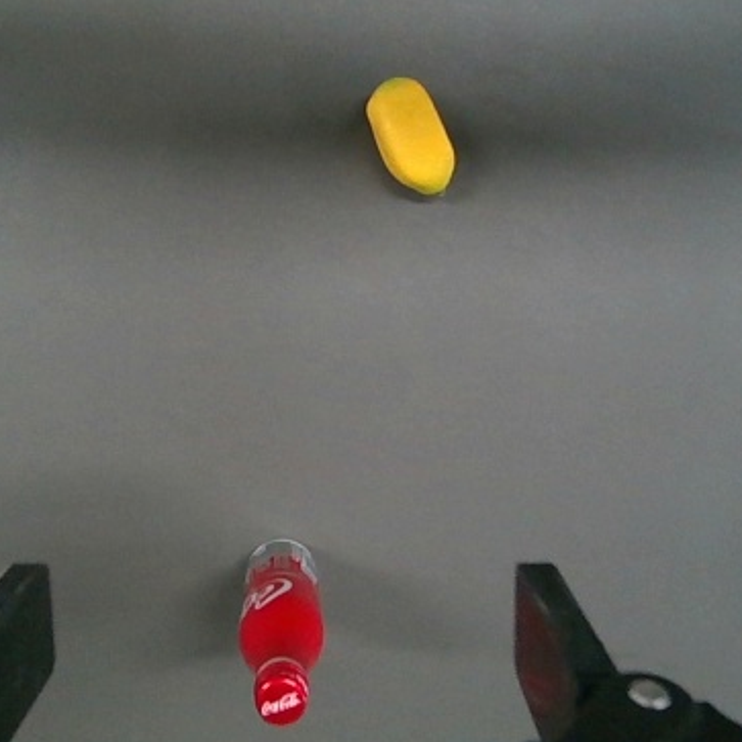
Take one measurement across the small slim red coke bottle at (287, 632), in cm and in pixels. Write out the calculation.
Real size ≈ 4.8 cm
Endpoints: (240, 632), (321, 632)
Size in pixels = 321 - 240 = 81 px
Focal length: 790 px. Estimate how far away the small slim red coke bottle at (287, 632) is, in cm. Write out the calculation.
Distance from the camera = focal length * real size / size in pixels = 790 * 4.8 / 81 = 46.8 cm
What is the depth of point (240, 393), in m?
0.579
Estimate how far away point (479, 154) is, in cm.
58.8
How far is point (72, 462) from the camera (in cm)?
57.2
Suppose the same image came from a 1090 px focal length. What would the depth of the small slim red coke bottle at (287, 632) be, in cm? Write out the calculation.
Distance from the camera = focal length * real size / size in pixels = 1090 * 4.8 / 81 = 64.6 cm
